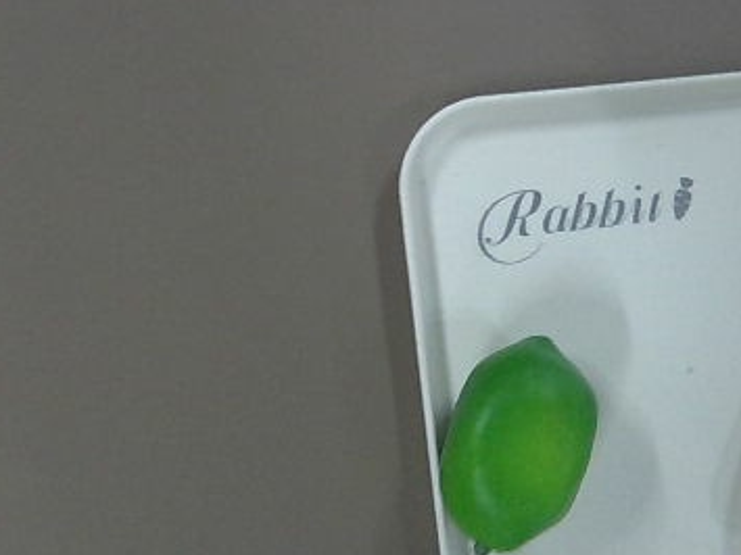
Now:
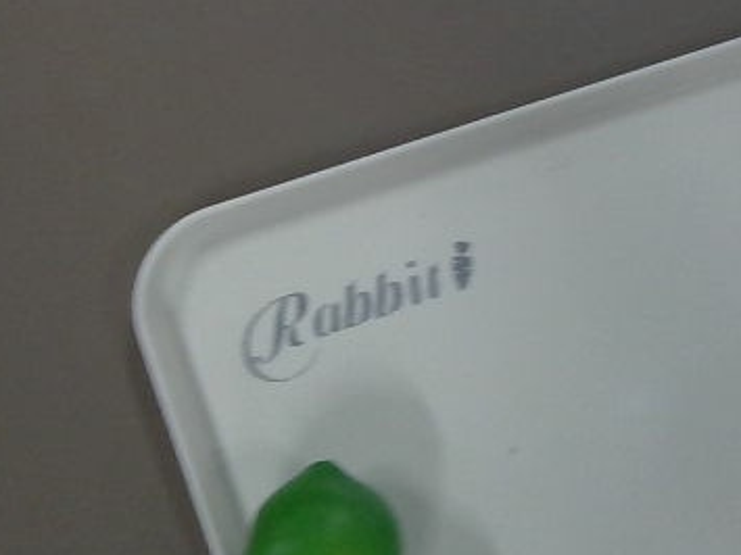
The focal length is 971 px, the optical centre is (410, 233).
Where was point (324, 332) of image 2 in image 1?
[550, 230]
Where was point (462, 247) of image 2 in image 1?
[686, 182]
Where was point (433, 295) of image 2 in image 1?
[651, 218]
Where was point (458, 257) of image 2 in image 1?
[681, 191]
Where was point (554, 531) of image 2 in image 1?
[713, 447]
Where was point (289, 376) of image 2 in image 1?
[511, 261]
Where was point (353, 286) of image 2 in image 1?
[584, 196]
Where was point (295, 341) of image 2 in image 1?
[524, 231]
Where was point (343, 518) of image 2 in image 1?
[563, 385]
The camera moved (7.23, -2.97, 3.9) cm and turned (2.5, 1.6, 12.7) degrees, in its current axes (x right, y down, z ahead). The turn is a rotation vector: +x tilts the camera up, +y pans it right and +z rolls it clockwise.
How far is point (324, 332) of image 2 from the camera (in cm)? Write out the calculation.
Match in image 1: (550, 230)
Lens distortion: small
With the camera's turn undone = (550, 230) rotated by (-2.5, -1.6, -12.7) degrees = (523, 244)
Shift in x = 523 - 324 = 199 px
Pixels from centre = 523 - 410 = 113 px
Depth = (focal length * move right - pixels from centre * move ahead) / shift = (971 * 7.23 - 113 * 3.9) / 199 = (7020.33 - 440.7) / 199 = 6579.63 / 199 = 33.1 cm
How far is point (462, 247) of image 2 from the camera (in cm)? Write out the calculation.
Match in image 1: (686, 182)
Lens distortion: small
With the camera's turn undone = (686, 182) rotated by (-2.5, -1.6, -12.7) degrees = (643, 168)
Shift in x = 643 - 462 = 181 px
Pixels from centre = 643 - 410 = 233 px
Depth = (focal length * move right - pixels from centre * move ahead) / shift = (971 * 7.23 - 233 * 3.9) / 181 = (7020.33 - 908.7) / 181 = 6111.63 / 181 = 33.8 cm
